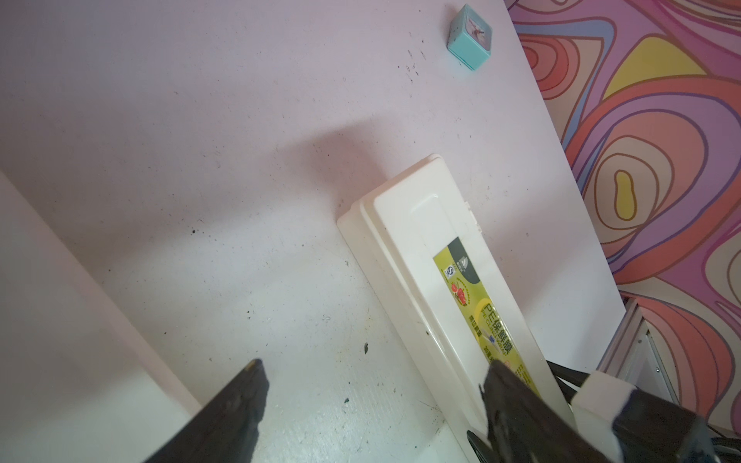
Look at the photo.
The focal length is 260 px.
[INFO] breadth of the small teal box at <469, 41>: 7.6 centimeters
[INFO] spatial distance the yellow label at <467, 288> to the small teal box at <469, 41>: 34.2 centimeters
[INFO] closer to viewer the small teal box at <469, 41> vs the yellow label at <467, 288>: the yellow label
